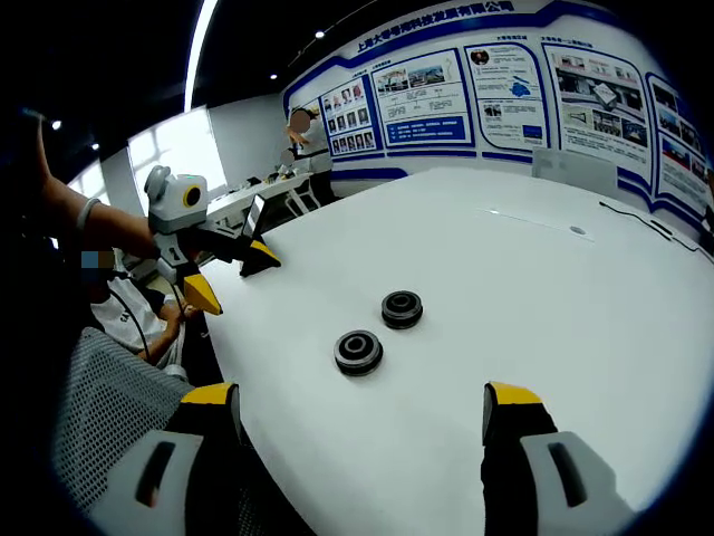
What's the distance from my viewpoint to pixel <212, 126>? -> 2.813 m
in the picture how much farther away pixel <252, 180> is than pixel <216, 212> -> 1.066 m
what depth is pixel <281, 380> at -> 0.203 m
Quick one: depth of pixel <289, 252>? -> 0.461 m
Say which is more distant from the camera: pixel <322, 432> or pixel <437, 362>. -> pixel <437, 362>
How far off is pixel <281, 380> from pixel <437, 362>? -> 0.147 m
